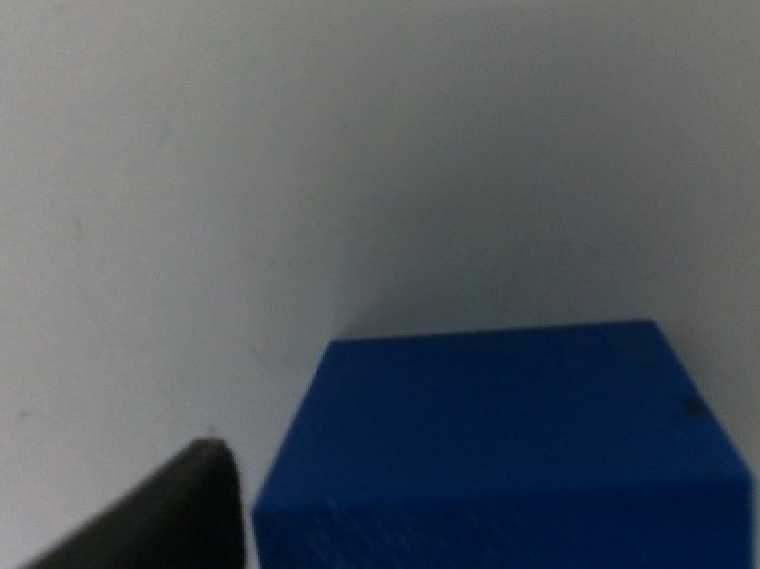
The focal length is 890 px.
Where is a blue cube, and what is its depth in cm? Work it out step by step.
Position in the image: (505, 474)
Edges: (268, 476), (751, 476)
Size in the image = 751 - 268 = 483 px
Actual size ≈ 5.6 cm
Depth = focal length × actual size / size in the image = 890 × 5.6 / 483 = 10.3 cm
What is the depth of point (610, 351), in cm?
13.8
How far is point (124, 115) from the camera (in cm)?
14.1
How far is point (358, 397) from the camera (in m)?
0.128
